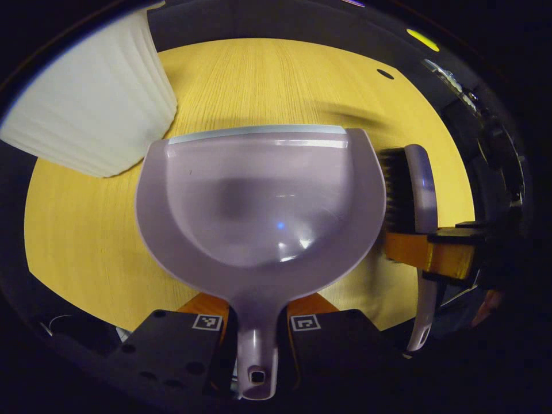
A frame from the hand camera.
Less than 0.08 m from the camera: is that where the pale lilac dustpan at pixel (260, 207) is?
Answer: no
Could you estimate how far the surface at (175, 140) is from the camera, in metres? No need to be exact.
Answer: 0.13 m
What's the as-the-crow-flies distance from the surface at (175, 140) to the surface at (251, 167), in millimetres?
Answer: 75 mm
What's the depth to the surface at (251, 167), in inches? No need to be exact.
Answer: 6 in
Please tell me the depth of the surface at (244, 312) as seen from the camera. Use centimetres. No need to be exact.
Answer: 9 cm
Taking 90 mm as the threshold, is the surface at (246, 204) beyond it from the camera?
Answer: yes
